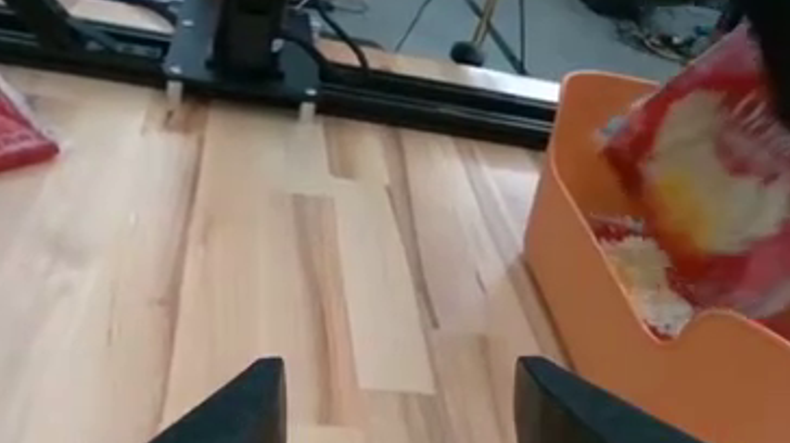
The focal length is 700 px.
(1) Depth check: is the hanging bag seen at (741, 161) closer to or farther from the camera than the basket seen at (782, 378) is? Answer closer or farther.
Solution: farther
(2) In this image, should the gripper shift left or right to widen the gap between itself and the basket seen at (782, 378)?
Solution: left
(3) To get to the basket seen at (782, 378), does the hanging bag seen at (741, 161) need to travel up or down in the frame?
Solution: down
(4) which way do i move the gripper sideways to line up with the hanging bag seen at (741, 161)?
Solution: right
